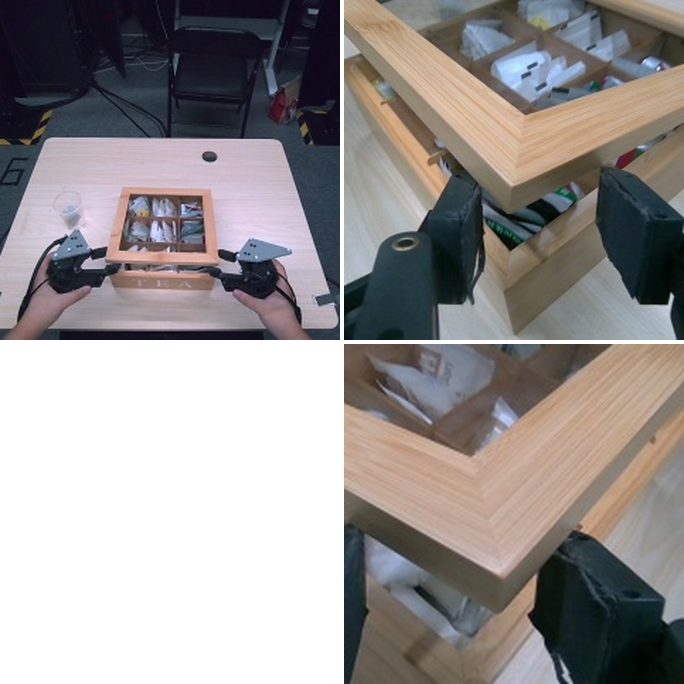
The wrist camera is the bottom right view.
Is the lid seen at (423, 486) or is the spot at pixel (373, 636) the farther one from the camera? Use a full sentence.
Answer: Of the lid seen at (423, 486) and the spot at pixel (373, 636), the more remote from the camera is the spot at pixel (373, 636).
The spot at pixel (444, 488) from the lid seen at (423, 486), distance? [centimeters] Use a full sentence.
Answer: Taking depth into account, the spot at pixel (444, 488) and the lid seen at (423, 486) are 0.4 cm apart.
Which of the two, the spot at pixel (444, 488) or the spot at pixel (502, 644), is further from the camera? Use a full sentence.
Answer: Looking at the spot at pixel (444, 488) and the spot at pixel (502, 644), the one further back is the spot at pixel (502, 644).
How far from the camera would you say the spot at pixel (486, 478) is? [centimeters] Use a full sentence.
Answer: The depth at the spot at pixel (486, 478) is 9.0 cm.
